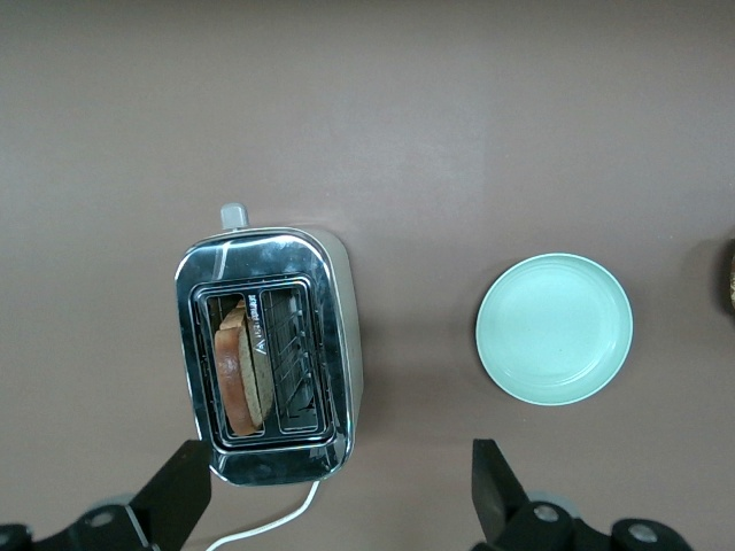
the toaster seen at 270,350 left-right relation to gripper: left
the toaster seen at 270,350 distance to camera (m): 0.427
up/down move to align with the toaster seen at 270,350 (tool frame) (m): down: 0.028
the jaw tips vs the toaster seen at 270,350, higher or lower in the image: lower
